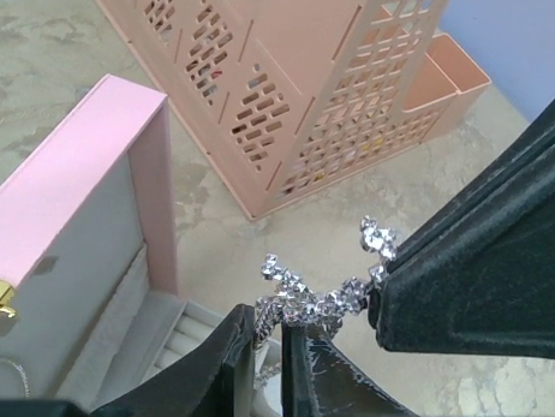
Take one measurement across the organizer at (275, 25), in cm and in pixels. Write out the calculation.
Actual size ~ 37.7 cm
Edge pixels: (153, 76), (487, 76)
Apparent size = 487 - 153 = 334 px
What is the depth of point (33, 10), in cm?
53.3
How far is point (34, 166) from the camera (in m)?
0.174
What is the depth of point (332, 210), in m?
0.532
